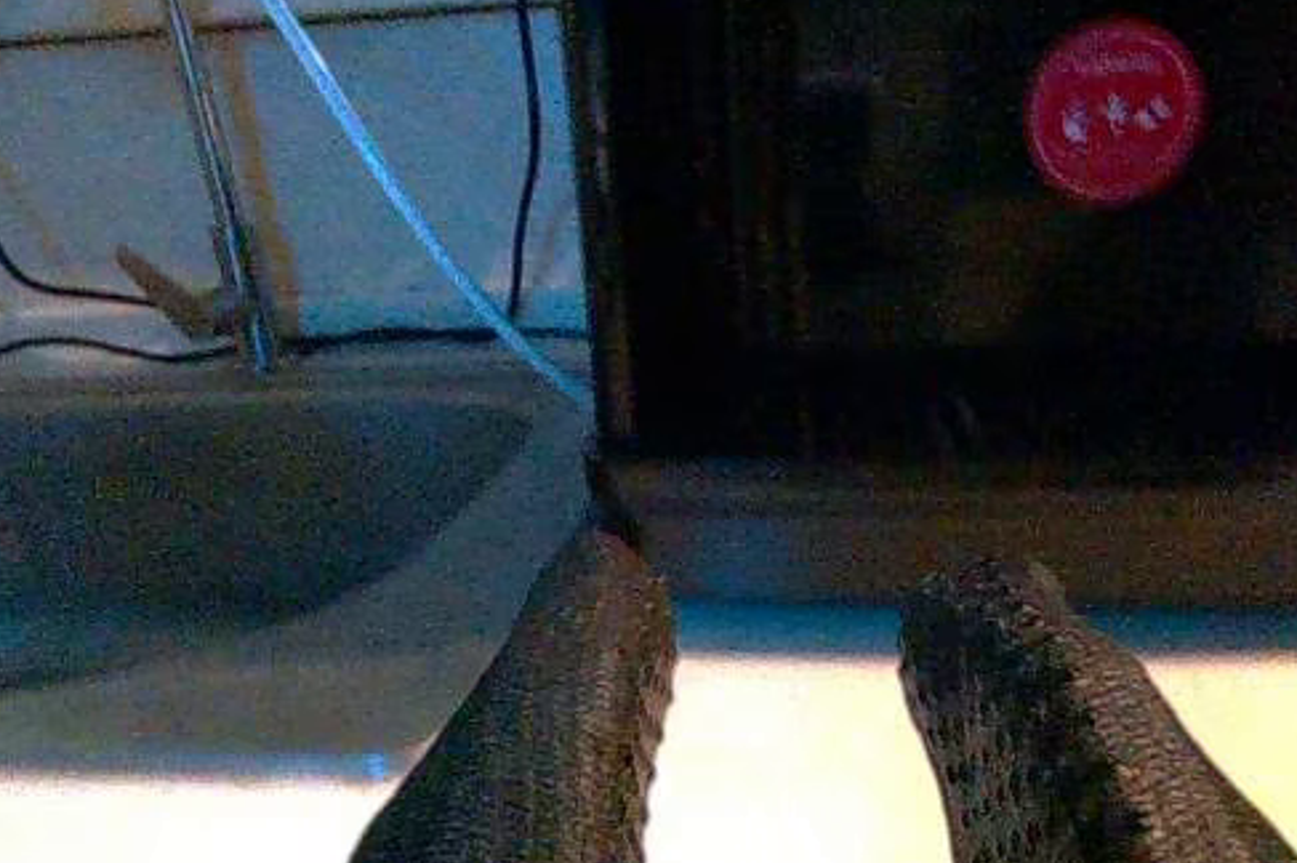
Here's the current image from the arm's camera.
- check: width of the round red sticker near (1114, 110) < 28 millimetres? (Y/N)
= N.
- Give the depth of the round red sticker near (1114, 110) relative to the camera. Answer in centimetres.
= 29.9
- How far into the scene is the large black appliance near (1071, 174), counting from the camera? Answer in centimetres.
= 30.7
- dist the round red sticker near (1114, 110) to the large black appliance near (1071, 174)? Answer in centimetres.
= 2.0
